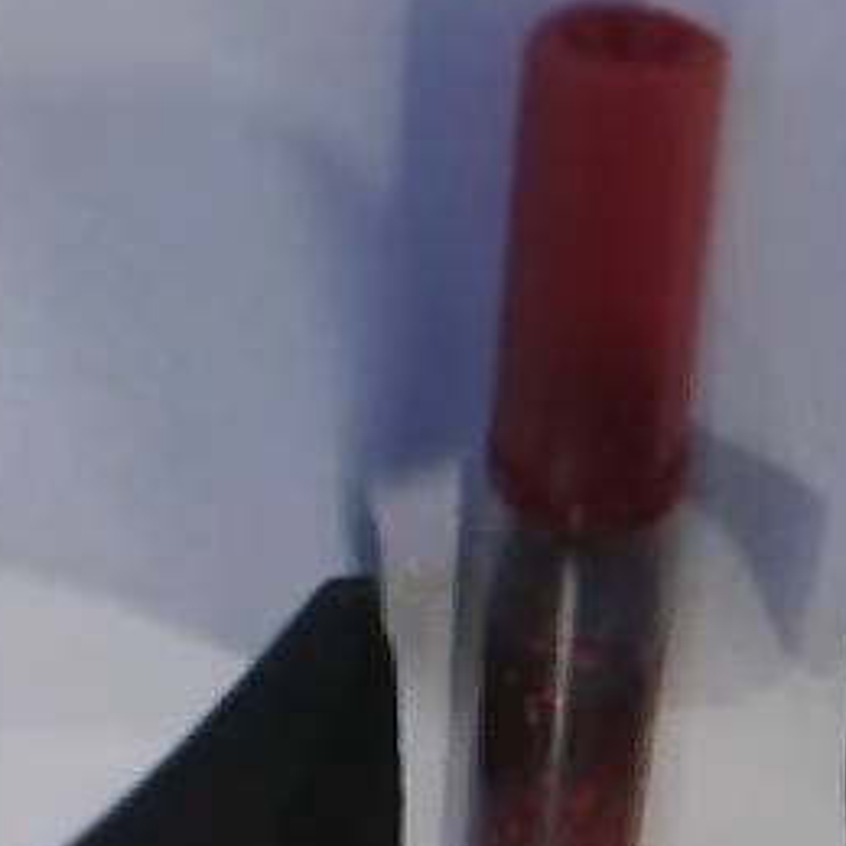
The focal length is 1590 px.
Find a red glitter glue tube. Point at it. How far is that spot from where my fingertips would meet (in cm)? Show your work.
Where the fingertips would meet: at (619, 620), depth ≈ 12.1 cm
Red glitter glue tube: at (567, 574), depth ≈ 11.1 cm
Forward = object depth - fingertip depth = 11.1 - 12.1 = -1.0 cm
Right of the fingertips ≈ -0.4 cm
Down from the fingertips ≈ -0.5 cm
Total distance = sqrt(forward^2 + right^2 + down^2) = sqrt((-1.0)^2 + (-0.4)^2 + (-0.5)^2) = 1.2 cm
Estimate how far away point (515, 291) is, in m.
0.103
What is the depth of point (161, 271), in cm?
10.9
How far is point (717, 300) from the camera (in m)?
0.113
